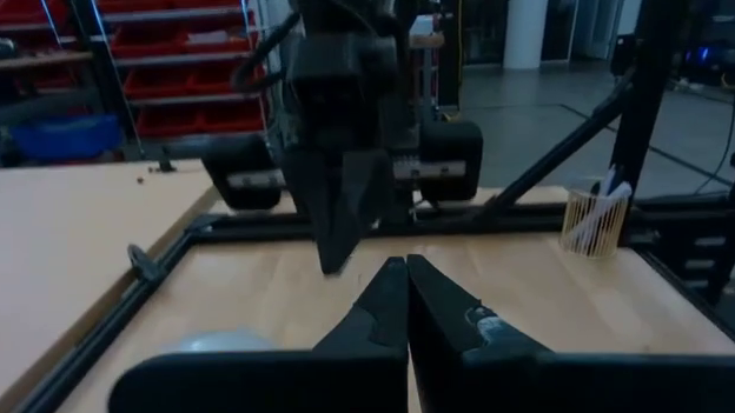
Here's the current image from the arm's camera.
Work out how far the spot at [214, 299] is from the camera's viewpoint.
Roughly 20.7in.
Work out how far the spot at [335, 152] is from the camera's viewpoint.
Roughly 10.3in.
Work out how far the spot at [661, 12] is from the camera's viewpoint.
Roughly 18.7in.
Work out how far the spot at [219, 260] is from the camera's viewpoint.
Roughly 24.2in.
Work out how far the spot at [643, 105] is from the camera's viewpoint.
Roughly 20.8in.
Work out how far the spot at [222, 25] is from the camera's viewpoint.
Roughly 116.7in.
